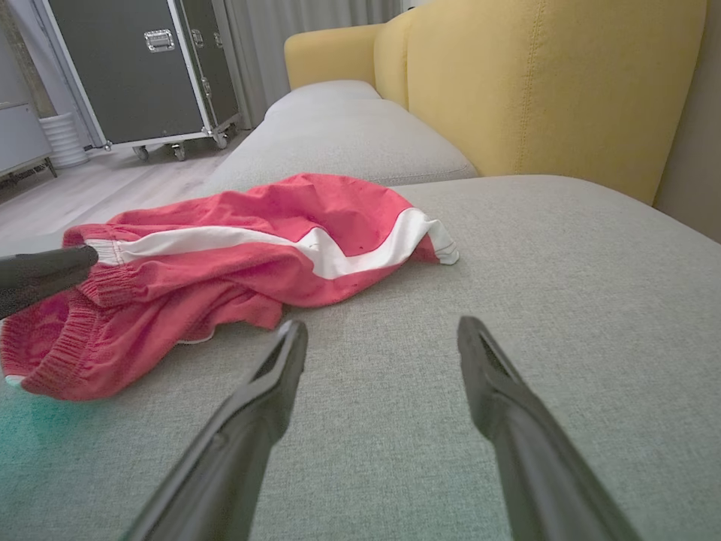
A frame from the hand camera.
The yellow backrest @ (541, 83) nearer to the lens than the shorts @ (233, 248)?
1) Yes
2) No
2)

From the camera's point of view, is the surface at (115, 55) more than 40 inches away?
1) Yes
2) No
1)

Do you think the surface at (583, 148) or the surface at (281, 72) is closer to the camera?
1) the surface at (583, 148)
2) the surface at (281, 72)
1)

